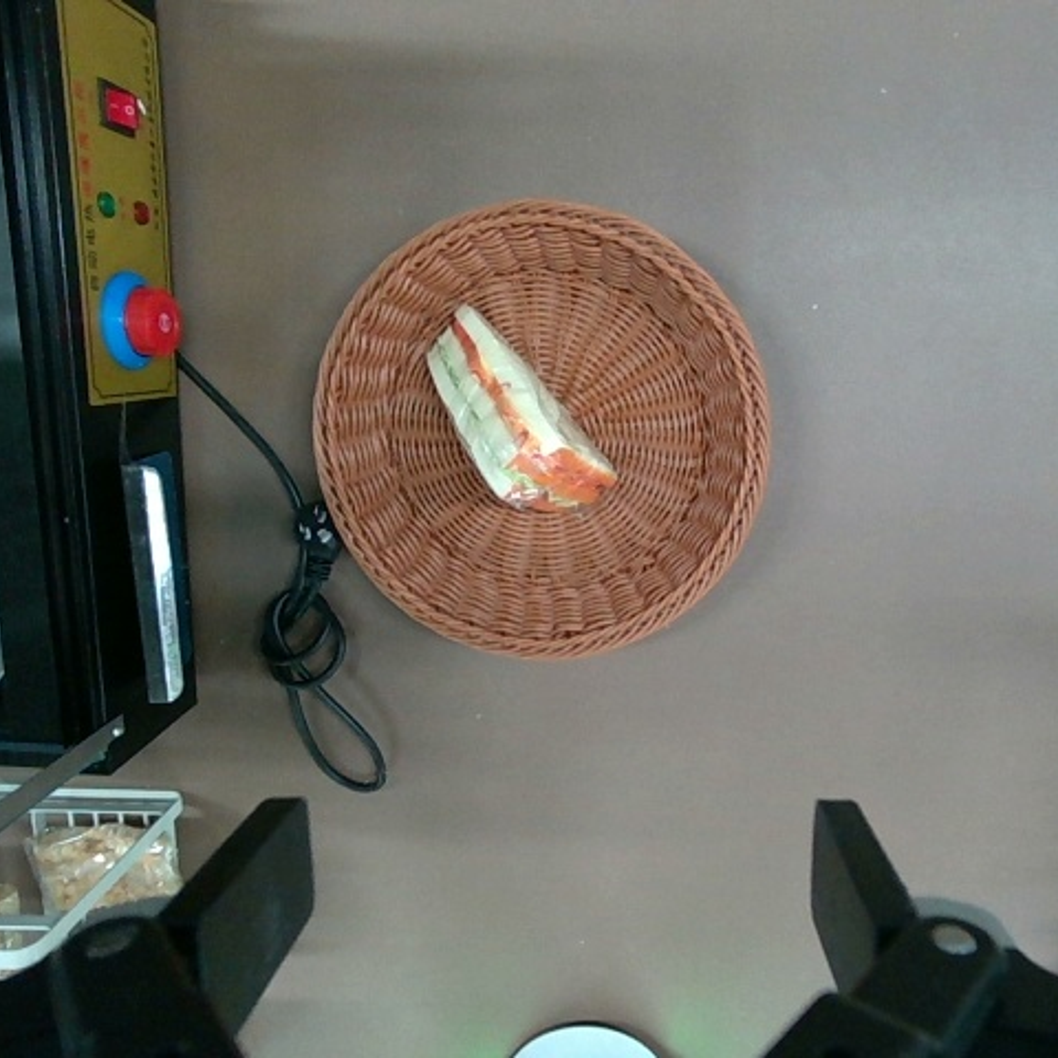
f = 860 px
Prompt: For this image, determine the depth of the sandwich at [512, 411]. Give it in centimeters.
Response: 49

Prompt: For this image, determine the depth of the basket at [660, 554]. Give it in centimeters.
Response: 60

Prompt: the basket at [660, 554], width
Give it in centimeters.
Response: 29

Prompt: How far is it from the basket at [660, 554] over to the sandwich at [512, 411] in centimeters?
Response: 16

